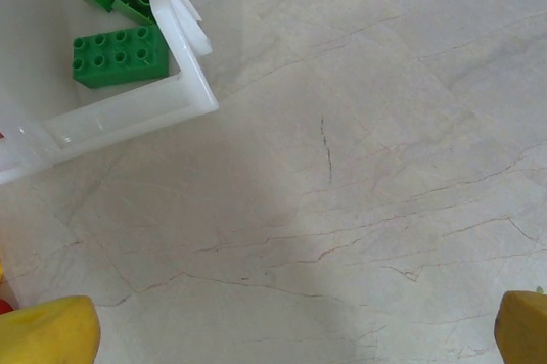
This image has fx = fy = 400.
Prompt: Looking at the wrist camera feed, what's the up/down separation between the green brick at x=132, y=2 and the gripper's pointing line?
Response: Up: 5.1 cm.

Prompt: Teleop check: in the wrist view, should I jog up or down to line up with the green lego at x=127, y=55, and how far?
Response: Up: 1.9 cm.

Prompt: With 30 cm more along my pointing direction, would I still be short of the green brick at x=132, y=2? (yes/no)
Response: No.

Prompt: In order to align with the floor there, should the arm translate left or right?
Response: Right.

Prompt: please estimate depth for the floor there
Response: 24.9 cm.

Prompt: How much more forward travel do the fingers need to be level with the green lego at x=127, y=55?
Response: 20.8 cm.

